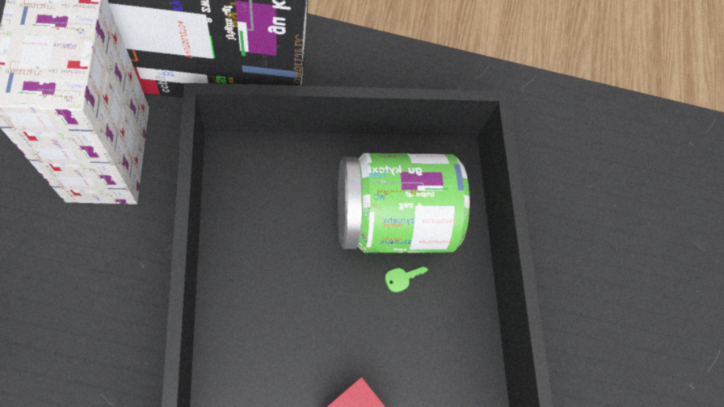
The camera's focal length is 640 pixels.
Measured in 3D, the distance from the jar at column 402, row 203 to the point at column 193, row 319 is 209 mm.
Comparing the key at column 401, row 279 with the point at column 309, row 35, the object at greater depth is the point at column 309, row 35.
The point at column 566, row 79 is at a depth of 709 mm.
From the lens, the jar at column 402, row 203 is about 534 mm away.
